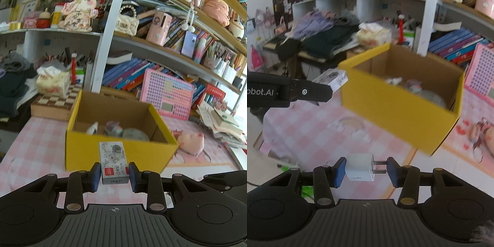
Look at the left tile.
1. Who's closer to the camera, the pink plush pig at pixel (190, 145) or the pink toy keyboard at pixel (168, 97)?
The pink plush pig.
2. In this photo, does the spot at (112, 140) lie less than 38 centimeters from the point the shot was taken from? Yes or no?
Yes.
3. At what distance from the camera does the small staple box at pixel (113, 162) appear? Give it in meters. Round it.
Approx. 0.15 meters.
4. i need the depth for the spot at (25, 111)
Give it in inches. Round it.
Approx. 16 inches.
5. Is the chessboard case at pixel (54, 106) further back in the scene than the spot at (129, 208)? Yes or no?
Yes.
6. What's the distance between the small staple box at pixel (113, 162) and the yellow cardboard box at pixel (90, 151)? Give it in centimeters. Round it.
Approx. 13 centimeters.
